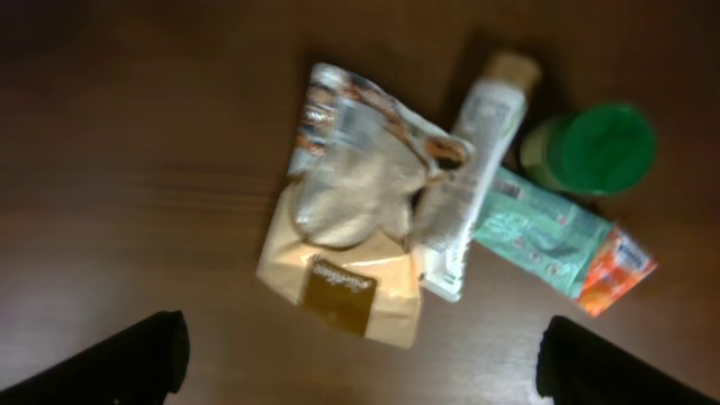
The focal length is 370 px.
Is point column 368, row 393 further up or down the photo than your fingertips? Down.
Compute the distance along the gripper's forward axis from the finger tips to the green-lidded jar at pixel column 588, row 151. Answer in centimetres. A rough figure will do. About 18 centimetres.
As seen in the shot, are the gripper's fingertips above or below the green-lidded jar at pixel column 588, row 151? Below.
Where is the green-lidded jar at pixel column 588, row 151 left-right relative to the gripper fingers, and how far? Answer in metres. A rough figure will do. Right 0.17 metres.
